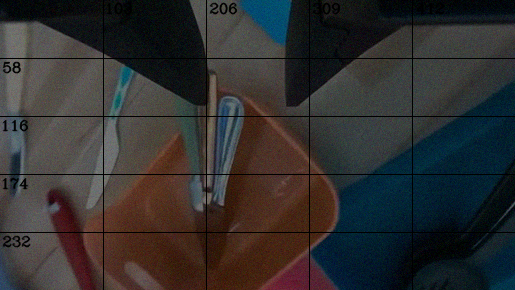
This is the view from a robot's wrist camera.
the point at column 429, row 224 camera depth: 308 mm
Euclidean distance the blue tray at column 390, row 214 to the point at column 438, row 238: 51 mm
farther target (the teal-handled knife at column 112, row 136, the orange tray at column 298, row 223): The teal-handled knife
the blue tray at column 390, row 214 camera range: 313 mm
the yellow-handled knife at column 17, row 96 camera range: 364 mm
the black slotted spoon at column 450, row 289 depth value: 284 mm
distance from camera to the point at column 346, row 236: 326 mm
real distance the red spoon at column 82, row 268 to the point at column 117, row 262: 124 mm
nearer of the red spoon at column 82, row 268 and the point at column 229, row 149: The point at column 229, row 149
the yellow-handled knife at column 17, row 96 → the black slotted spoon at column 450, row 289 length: 474 mm
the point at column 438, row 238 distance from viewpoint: 307 mm
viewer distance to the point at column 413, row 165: 251 mm
